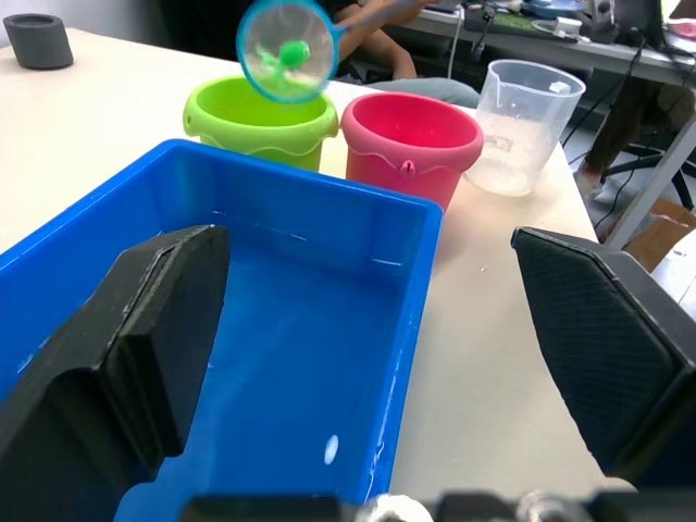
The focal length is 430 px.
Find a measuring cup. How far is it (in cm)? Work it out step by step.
Position in the image: (522, 127)
Edge pixels: (503, 195), (541, 64)
Size in pixels = √((541 - 503)² + (195 - 64)²) = 136 px
True size ≈ 13.7 cm
Depth = focal length · true size / size in pixels = 430 · 13.7 / 136 = 43.3 cm
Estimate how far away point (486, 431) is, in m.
0.236
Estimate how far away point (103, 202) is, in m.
0.244
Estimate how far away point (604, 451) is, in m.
0.071
